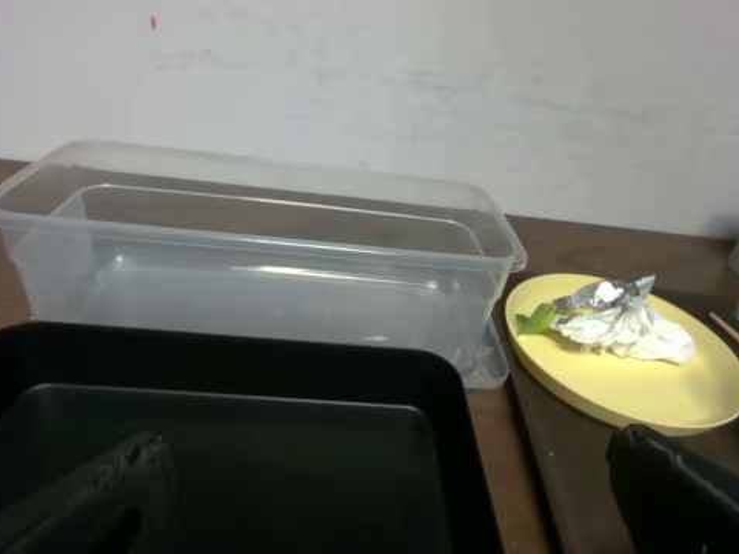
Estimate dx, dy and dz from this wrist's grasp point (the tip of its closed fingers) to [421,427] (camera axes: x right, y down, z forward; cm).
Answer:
(3.0, 6.1, 22.0)

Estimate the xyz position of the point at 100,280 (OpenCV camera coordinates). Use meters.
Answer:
(-0.157, 0.002, 0.296)

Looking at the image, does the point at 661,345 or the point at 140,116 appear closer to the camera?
the point at 661,345

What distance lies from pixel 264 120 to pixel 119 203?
0.221m

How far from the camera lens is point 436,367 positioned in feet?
1.014

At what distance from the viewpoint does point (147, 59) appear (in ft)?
1.757

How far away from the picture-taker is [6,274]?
0.401m

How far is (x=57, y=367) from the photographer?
0.988ft

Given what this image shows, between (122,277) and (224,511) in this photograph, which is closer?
(224,511)

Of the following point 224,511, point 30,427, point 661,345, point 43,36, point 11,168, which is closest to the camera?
point 224,511

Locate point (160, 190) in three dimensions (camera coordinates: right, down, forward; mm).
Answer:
(-166, -69, 404)

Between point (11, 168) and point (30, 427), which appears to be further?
point (11, 168)

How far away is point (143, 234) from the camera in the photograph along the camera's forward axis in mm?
276

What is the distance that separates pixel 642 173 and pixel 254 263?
1.734 ft

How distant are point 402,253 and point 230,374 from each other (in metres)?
0.130

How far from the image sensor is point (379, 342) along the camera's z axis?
0.334 m

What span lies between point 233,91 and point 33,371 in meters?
0.368

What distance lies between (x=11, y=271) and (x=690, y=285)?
648 millimetres

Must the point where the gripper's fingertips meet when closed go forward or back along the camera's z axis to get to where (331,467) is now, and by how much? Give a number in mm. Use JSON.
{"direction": "forward", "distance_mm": 186}

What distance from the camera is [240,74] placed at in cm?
54.4

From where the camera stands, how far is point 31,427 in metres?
0.280

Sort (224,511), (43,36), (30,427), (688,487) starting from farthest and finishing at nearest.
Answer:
(43,36) → (30,427) → (224,511) → (688,487)

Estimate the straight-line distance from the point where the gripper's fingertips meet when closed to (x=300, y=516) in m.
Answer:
0.184

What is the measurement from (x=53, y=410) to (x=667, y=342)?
436 millimetres

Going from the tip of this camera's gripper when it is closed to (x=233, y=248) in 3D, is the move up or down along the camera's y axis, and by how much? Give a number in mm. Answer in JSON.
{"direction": "up", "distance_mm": 50}

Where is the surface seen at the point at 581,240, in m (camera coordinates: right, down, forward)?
(0.255, -0.044, 0.592)

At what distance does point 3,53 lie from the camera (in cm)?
53.1
